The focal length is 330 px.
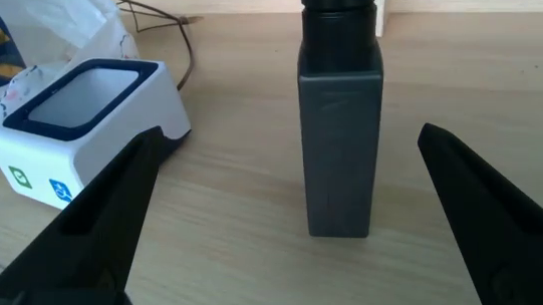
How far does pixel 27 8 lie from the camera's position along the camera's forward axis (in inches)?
16.82

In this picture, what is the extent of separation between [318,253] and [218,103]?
0.664 ft

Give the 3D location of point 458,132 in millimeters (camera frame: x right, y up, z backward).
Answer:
(142, 15, -251)

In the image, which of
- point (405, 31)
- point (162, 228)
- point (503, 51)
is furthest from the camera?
point (405, 31)

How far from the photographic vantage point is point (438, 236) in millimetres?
183

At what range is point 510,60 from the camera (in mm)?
326

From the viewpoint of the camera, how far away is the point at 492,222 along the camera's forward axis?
83mm

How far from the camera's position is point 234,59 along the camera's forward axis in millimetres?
427

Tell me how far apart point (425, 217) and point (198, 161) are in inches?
6.60

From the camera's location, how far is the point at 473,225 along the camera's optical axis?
90 millimetres

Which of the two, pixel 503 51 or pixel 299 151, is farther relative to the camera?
pixel 503 51

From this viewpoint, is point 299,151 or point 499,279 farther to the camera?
point 299,151

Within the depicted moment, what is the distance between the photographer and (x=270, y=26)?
51.1cm

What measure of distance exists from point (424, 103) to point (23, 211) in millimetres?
333

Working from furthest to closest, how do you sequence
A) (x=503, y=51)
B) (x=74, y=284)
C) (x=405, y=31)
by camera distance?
(x=405, y=31) > (x=503, y=51) > (x=74, y=284)

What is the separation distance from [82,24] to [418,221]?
18.66 inches

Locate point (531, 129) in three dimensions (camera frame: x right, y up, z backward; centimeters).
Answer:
(19.1, 1.7, -24.2)

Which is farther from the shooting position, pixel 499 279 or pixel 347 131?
pixel 347 131

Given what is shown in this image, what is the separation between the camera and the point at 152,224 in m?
0.216

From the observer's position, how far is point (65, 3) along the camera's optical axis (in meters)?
0.432

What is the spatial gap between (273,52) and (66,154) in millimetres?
294

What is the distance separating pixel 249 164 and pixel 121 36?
24.9cm

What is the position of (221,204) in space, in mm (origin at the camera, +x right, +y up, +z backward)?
(-35, -35, -223)
